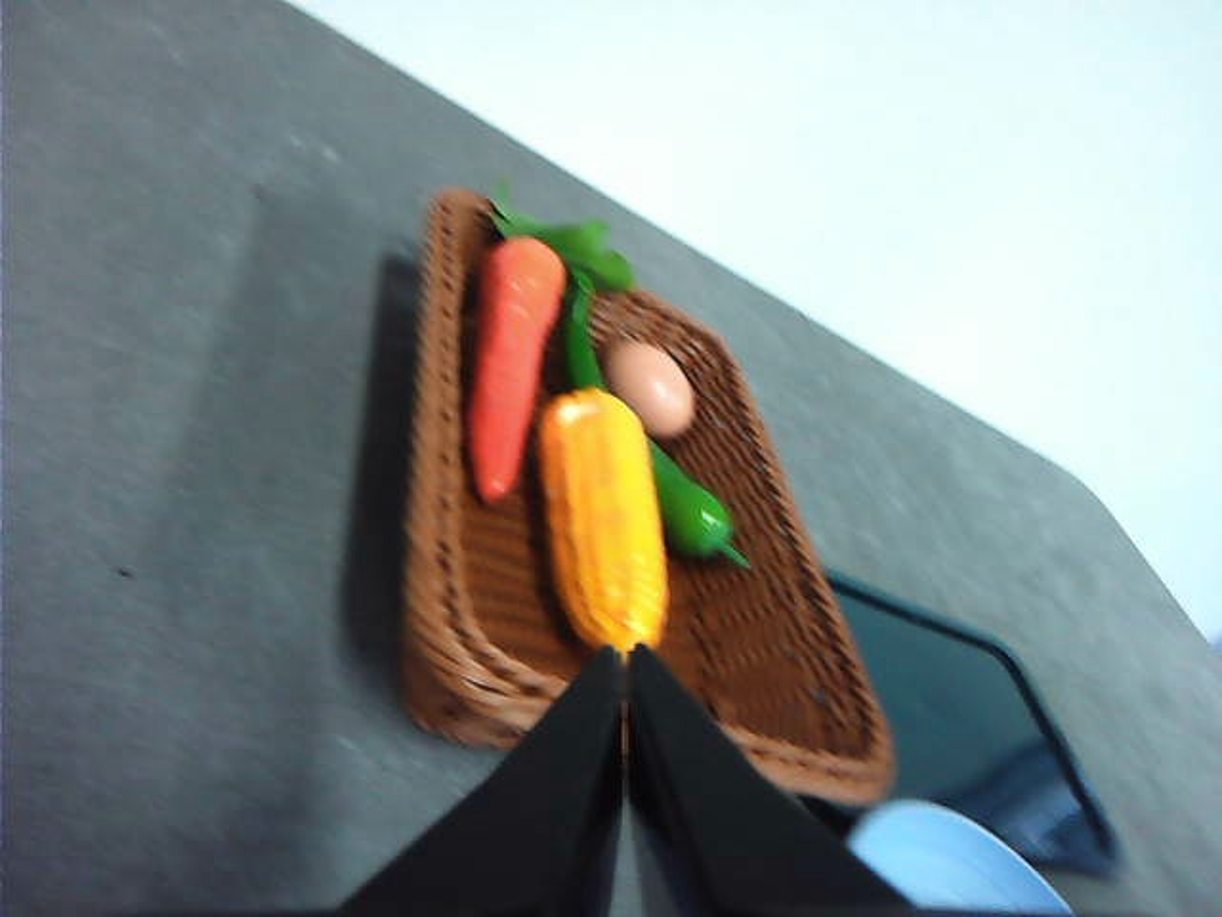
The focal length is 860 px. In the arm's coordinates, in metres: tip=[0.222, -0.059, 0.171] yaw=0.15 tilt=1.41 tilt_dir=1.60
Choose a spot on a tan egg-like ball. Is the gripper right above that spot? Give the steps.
Tan egg-like ball: pixel (655, 388)
Going straight down, the gripper lands: below the image
Error right in the image ~ 0.080 m
Error up in the image ~ 0.317 m
Image right, in the arm's axes = (cos(yaw), sin(yaw)) = (cos(0.15), sin(0.15)) = (0.989, 0.149)
Image up, in the arm's axes = (-sin(yaw), cos(yaw)) = (-0.149, 0.989)
Move = error right * image right + error up * image up = 0.080 * (0.989, 0.149) + 0.317 * (-0.149, 0.989) = (0.032, 0.325) m
Goal = tip + move = (0.222, -0.059) + (0.032, 0.325) = (0.254, 0.266) m
Distance to move = sqrt(0.032**2 + 0.325**2) = 0.327 m
Lined up (within 0.02 m)? 0.327 >= 0.02, so no
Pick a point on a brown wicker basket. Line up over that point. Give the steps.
Brown wicker basket: pixel (480, 673)
Going straight down, the gripper lands: below the image
Error right in the image ~ 0.011 m
Error up in the image ~ 0.075 m
Image right, in the arm's axes = (cos(yaw), sin(yaw)) = (cos(0.15), sin(0.15)) = (0.989, 0.149)
Image up, in the arm's axes = (-sin(yaw), cos(yaw)) = (-0.149, 0.989)
Move = error right * image right + error up * image up = 0.011 * (0.989, 0.149) + 0.075 * (-0.149, 0.989) = (0.000, 0.076) m
Goal = tip + move = (0.222, -0.059) + (0.000, 0.076) = (0.222, 0.017) m
Distance to move = sqrt(0.000**2 + 0.076**2) = 0.076 m
Lined up before moving (within 0.02 m)? 0.076 >= 0.02, so no
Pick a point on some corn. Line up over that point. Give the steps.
Corn: pixel (600, 516)
Going straight down, the gripper lands: below the image
Error right in the image ~ 0.051 m
Error up in the image ~ 0.183 m
Image right, in the arm's axes = (cos(yaw), sin(yaw)) = (cos(0.15), sin(0.15)) = (0.989, 0.149)
Image up, in the arm's axes = (-sin(yaw), cos(yaw)) = (-0.149, 0.989)
Move = error right * image right + error up * image up = 0.051 * (0.989, 0.149) + 0.183 * (-0.149, 0.989) = (0.023, 0.189) m
Goal = tip + move = (0.222, -0.059) + (0.023, 0.189) = (0.245, 0.130) m
Distance to move = sqrt(0.023**2 + 0.189**2) = 0.190 m
Lined up before moving (within 0.02 m)? 0.190 >= 0.02, so no
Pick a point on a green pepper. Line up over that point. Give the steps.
Green pepper: pixel (690, 516)
Going straight down, the gripper lands: below the image
Error right in the image ~ 0.104 m
Error up in the image ~ 0.235 m
Image right, in the arm's axes = (cos(yaw), sin(yaw)) = (cos(0.15), sin(0.15)) = (0.989, 0.149)
Image up, in the arm's axes = (-sin(yaw), cos(yaw)) = (-0.149, 0.989)
Move = error right * image right + error up * image up = 0.104 * (0.989, 0.149) + 0.235 * (-0.149, 0.989) = (0.068, 0.248) m
Goal = tip + move = (0.222, -0.059) + (0.068, 0.248) = (0.290, 0.189) m
Distance to move = sqrt(0.068**2 + 0.248**2) = 0.257 m
Lined up before moving (within 0.02 m)? 0.257 >= 0.02, so no
